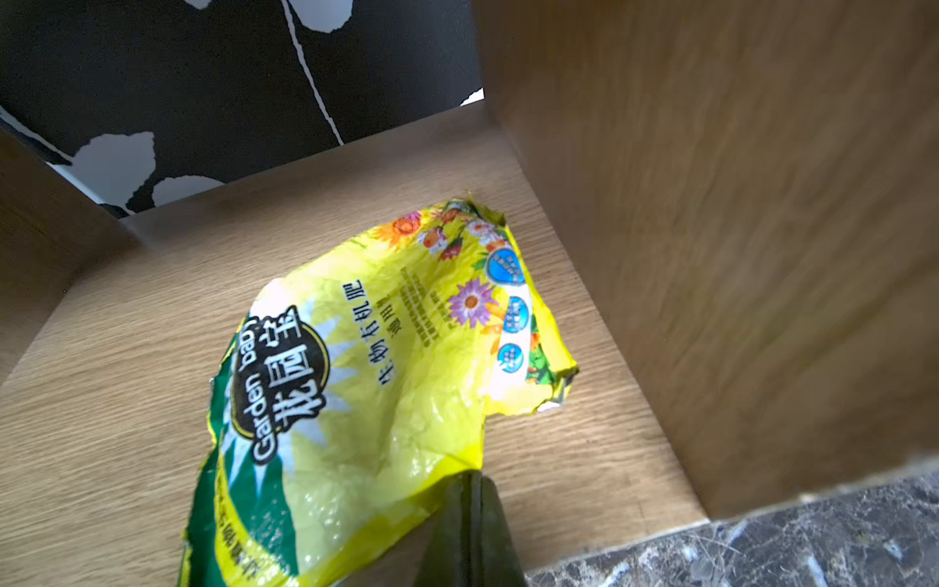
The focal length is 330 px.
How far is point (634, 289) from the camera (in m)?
0.093
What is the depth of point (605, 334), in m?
0.119
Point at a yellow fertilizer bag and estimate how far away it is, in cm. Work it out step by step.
Position in the image: (402, 339)
Endpoints: (196, 489), (543, 302)
Size in pixels = √((543 - 196)² + (489 - 302)²) = 394 px
Physical size ≈ 12.1 cm
Distance from the camera = focal length × physical size / size in pixels = 330 × 12.1 / 394 = 10.1 cm
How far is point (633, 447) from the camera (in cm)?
9.8
